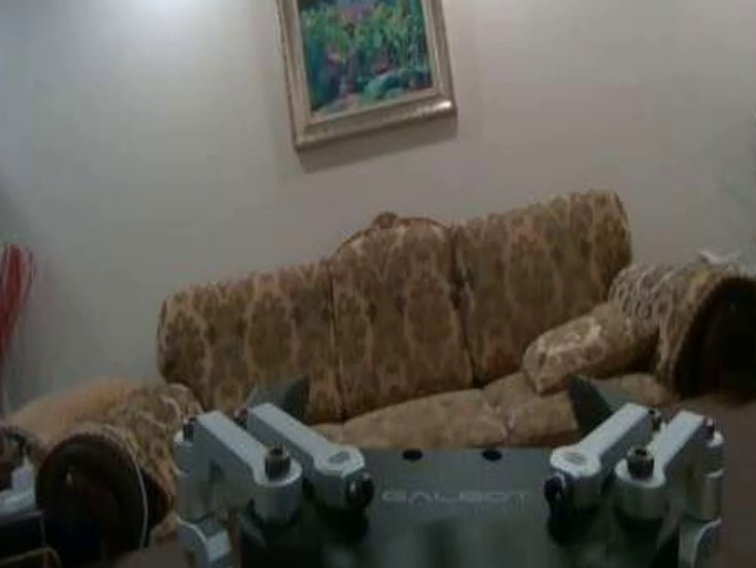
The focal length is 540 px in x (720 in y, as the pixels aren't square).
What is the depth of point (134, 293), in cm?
256.3
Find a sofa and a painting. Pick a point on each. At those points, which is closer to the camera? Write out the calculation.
Sofa: pixel (423, 318), depth ≈ 226.4 cm
Painting: pixel (365, 39), depth ≈ 266.7 cm
Depths: 226.4 < 266.7
Closer: sofa
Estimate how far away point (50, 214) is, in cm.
257.7
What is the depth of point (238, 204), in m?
2.603
